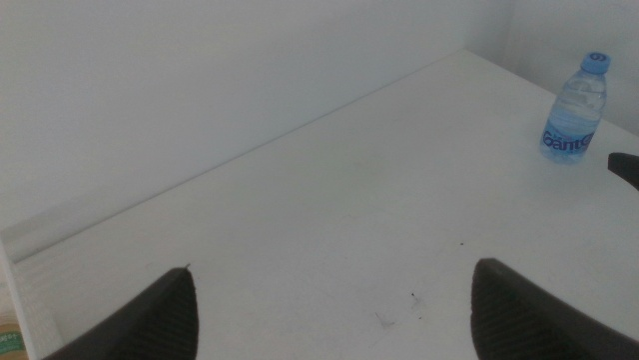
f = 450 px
<question>Depth to the surface at [336, 103], please.</question>
<answer>About 0.811 m</answer>
<question>Depth to the surface at [600, 201], please.</question>
<answer>About 0.614 m</answer>
<question>Depth to the surface at [116, 83], please.</question>
<answer>About 0.559 m</answer>
<question>Depth to the surface at [391, 139], please.</question>
<answer>About 0.743 m</answer>
